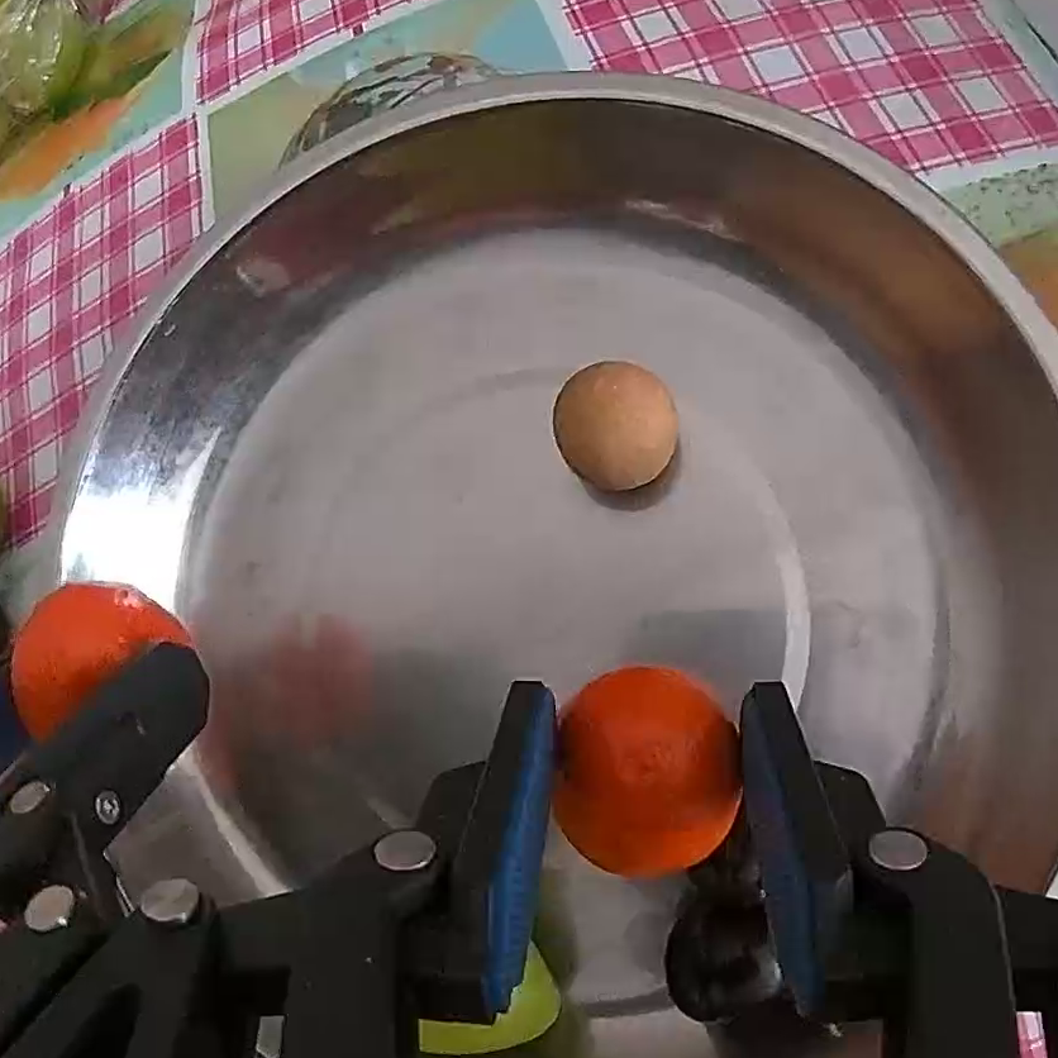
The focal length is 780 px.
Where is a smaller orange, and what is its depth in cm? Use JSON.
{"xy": [648, 768], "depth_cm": 11.8}
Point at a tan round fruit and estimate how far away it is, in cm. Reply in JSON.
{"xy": [616, 424], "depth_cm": 15.1}
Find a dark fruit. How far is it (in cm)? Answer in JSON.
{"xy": [719, 954], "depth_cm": 13.1}
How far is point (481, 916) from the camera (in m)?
0.073
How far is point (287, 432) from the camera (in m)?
0.180
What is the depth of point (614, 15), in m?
0.198
